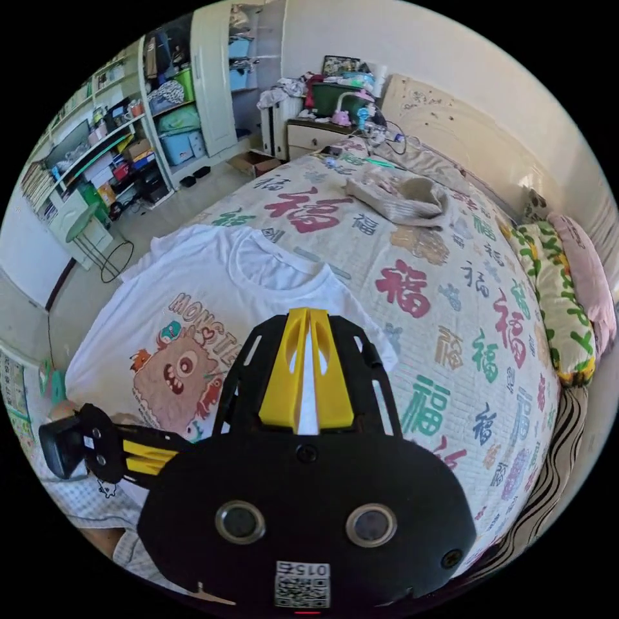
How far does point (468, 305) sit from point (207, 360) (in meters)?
0.625

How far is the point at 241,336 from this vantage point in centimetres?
31.0

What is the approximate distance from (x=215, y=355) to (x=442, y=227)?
2.165ft

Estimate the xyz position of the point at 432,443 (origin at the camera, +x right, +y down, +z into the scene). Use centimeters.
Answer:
(24.1, 25.7, 24.7)

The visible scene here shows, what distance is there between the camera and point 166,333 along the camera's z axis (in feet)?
1.000

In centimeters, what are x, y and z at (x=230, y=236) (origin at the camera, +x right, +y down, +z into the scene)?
(-20.0, -18.9, 40.8)

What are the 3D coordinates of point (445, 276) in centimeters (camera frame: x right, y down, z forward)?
(37.5, -9.9, 41.1)

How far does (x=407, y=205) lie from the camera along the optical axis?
43.5 cm

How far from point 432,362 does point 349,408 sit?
0.349m

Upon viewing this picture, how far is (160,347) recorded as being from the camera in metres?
0.293

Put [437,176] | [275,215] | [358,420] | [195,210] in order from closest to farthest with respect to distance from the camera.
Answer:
1. [358,420]
2. [275,215]
3. [437,176]
4. [195,210]

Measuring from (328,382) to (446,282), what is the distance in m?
0.500

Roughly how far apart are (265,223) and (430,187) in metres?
0.539

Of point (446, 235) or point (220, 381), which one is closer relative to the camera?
point (220, 381)

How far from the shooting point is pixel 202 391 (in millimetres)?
269

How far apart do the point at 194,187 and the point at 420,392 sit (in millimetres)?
2364

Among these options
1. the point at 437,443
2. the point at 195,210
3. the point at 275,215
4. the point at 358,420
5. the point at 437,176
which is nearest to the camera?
the point at 358,420

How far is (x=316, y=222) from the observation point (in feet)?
1.483

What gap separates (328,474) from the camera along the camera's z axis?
3.9cm

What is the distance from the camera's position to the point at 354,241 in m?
0.432

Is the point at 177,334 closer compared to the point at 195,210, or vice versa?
the point at 177,334

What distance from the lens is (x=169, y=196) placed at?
1354 millimetres

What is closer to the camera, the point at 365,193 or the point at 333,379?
the point at 333,379
